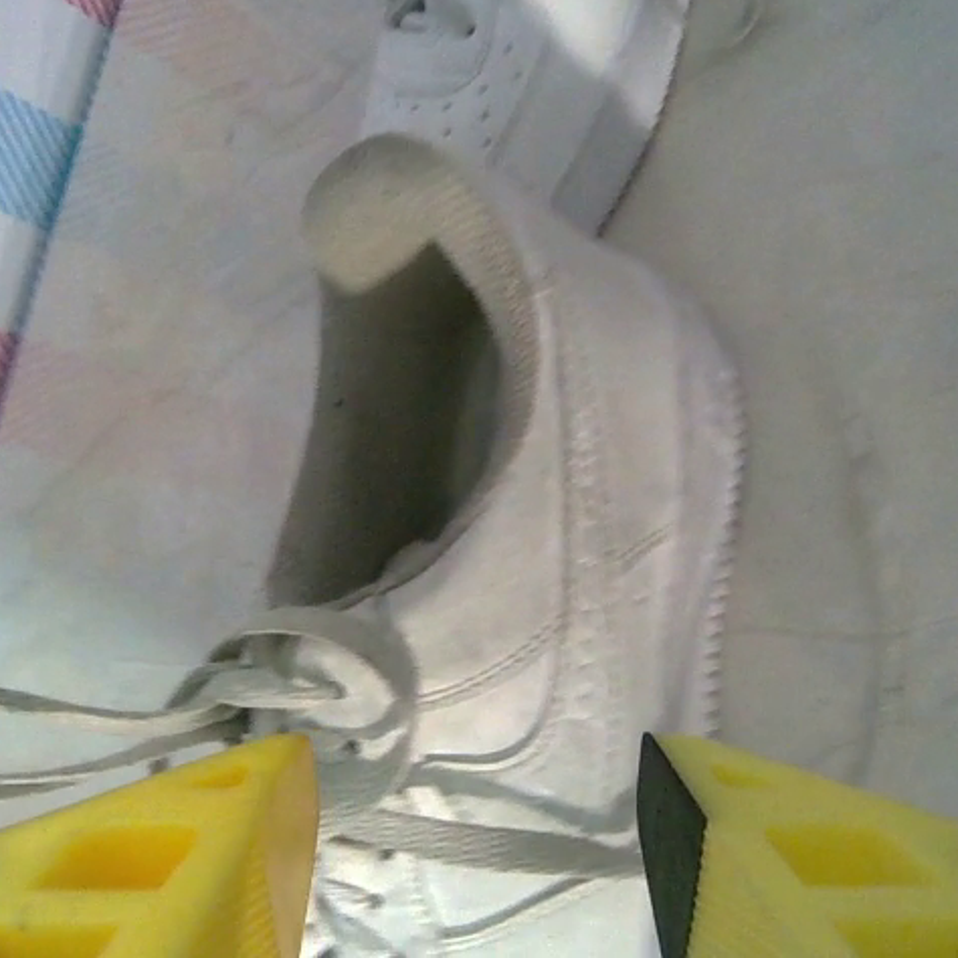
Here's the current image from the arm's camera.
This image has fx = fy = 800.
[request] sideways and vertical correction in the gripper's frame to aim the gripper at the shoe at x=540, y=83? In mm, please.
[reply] The gripper should go 19 mm right and 73 mm up.
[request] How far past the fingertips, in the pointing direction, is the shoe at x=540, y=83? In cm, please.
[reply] The shoe at x=540, y=83 is 17.9 cm ahead.
